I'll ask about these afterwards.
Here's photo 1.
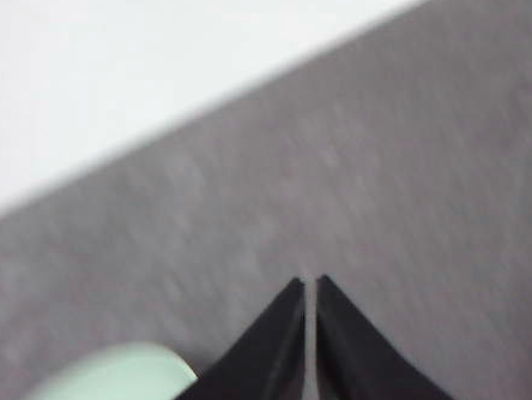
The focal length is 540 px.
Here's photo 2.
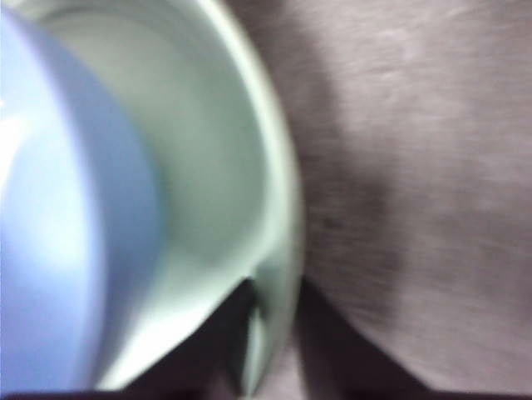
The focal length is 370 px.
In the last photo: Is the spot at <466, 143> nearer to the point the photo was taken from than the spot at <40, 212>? Yes
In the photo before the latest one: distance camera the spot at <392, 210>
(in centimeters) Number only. 37.3
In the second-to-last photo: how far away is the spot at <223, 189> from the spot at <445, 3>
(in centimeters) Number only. 34.9
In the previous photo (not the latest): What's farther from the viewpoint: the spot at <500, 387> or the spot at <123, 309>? spot at <123, 309>
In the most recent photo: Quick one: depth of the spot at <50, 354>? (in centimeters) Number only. 14.0
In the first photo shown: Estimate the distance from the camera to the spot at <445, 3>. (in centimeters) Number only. 62.0
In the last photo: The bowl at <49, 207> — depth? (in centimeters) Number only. 15.2
